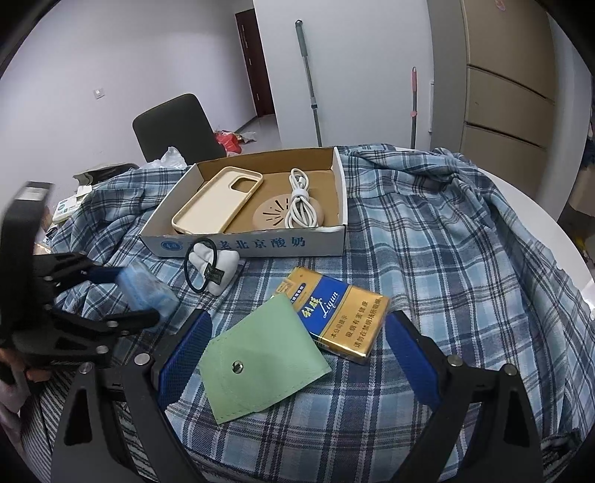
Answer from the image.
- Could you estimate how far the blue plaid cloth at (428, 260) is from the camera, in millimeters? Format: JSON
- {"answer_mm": 202}
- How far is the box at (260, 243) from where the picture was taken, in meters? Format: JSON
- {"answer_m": 0.218}
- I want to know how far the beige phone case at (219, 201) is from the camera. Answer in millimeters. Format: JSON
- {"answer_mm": 301}
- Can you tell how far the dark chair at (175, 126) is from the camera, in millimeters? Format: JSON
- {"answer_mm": 849}
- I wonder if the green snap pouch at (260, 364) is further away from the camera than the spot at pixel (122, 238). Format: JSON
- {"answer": false}
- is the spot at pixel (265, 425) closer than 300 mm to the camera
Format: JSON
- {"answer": true}
